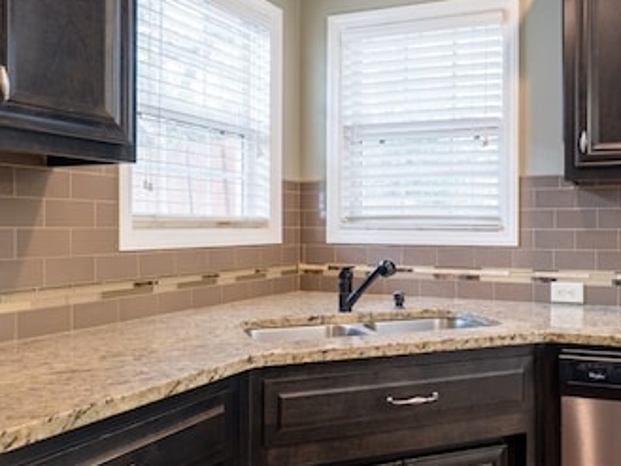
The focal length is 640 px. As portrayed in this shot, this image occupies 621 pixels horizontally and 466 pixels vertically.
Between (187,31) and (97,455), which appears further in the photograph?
(187,31)

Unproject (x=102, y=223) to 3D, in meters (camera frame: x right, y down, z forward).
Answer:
(-0.67, -0.03, 2.27)

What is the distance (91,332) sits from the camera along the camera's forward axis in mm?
2149

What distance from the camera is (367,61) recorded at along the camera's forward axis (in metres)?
3.04

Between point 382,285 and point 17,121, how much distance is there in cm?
178

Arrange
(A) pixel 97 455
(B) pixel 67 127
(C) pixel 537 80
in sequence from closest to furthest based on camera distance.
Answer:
(A) pixel 97 455
(B) pixel 67 127
(C) pixel 537 80

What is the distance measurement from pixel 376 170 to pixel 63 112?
1.60m

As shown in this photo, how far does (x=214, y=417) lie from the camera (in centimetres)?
165

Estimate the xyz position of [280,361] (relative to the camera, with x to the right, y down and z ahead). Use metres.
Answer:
(-0.07, 0.34, 1.75)

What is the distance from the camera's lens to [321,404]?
180 centimetres

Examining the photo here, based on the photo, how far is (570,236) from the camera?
2562 mm

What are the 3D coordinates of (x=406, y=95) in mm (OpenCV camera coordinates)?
(450, -638, 2930)

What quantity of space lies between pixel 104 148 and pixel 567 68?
1.59 meters

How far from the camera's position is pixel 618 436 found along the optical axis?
5.95 ft

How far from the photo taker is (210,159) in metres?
2.71

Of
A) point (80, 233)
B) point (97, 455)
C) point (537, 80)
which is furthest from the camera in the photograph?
point (537, 80)

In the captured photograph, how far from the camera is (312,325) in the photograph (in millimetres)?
2451

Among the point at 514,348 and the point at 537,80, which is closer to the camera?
the point at 514,348

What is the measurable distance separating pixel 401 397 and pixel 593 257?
1.18m

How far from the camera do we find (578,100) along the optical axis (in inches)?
88.1

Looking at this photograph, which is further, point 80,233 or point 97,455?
point 80,233

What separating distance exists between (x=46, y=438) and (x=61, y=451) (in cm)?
6

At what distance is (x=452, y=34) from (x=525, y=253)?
1.04m
